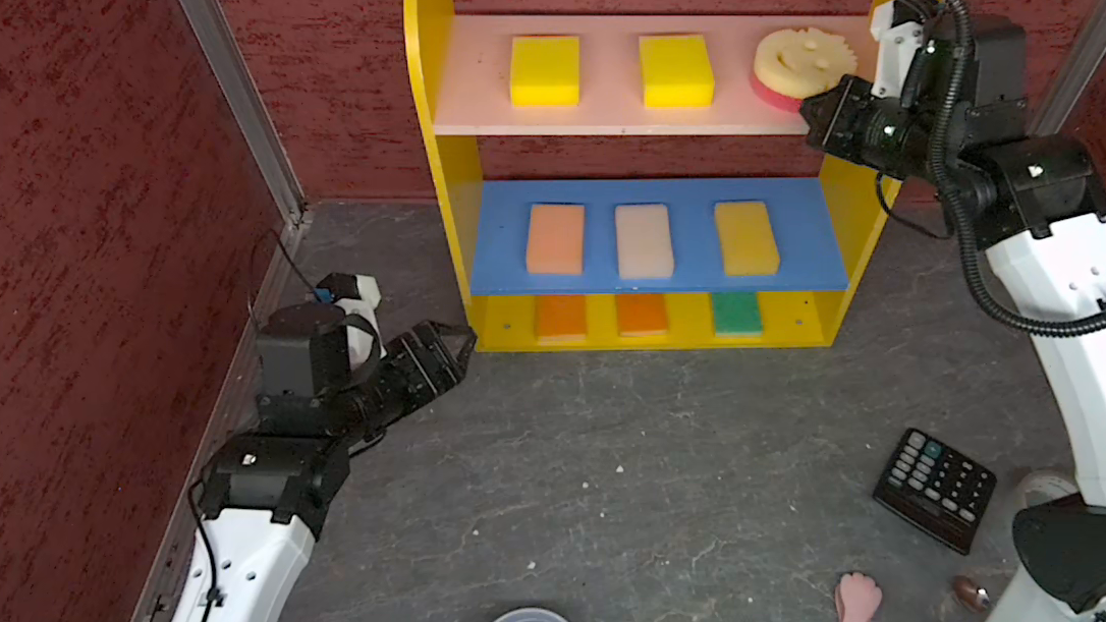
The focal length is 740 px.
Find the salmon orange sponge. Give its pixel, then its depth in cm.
(557, 233), 97.2 cm
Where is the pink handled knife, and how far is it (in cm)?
(859, 600), 81.5 cm
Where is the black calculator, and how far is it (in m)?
(939, 491), 0.898 m
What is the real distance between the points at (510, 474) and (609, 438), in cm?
13.5
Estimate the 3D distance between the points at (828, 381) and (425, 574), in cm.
58.5
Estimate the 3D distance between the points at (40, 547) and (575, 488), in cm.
55.3
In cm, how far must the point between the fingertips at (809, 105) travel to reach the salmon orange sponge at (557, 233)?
38.0
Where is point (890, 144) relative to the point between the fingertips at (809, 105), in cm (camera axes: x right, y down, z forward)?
3.1, 6.1, -12.9
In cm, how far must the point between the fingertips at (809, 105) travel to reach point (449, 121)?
35.8
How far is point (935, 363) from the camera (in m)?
1.052
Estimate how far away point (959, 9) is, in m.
0.484
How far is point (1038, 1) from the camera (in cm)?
99.0
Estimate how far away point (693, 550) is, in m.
0.879
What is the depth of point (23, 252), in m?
0.704
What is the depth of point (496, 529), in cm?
89.2
